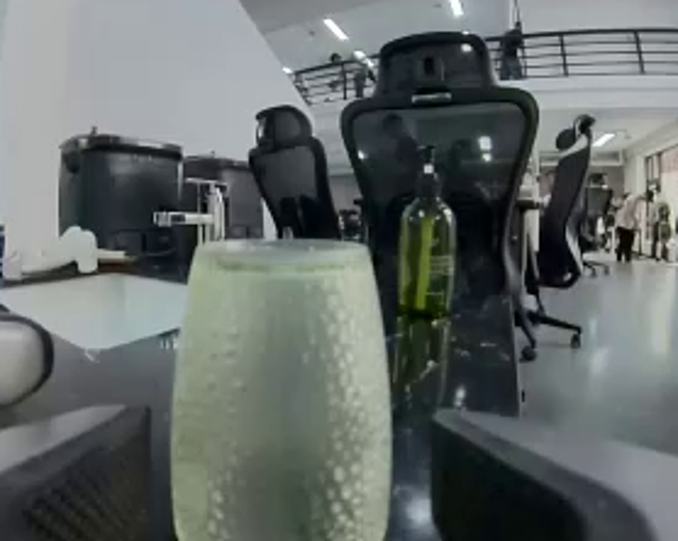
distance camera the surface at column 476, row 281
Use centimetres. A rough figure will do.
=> Around 104 centimetres
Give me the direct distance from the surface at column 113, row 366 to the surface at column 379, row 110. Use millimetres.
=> Around 884 millimetres
